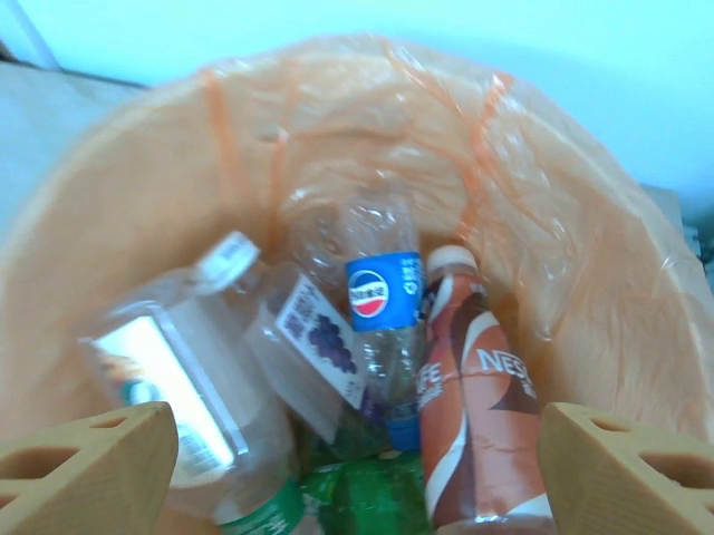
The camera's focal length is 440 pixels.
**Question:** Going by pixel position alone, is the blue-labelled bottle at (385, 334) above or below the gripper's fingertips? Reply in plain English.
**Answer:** In the image, the blue-labelled bottle at (385, 334) is above the gripper's fingertips.

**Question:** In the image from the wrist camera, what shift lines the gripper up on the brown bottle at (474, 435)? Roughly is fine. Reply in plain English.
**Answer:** 5cm right and 8cm down to line up with the brown bottle at (474, 435).

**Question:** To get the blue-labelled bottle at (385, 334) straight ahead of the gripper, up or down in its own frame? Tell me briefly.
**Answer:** The gripper should go down.

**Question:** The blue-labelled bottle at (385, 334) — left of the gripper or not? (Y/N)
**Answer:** N

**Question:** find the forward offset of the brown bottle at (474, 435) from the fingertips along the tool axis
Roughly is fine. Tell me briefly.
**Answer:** I'd say 7cm.

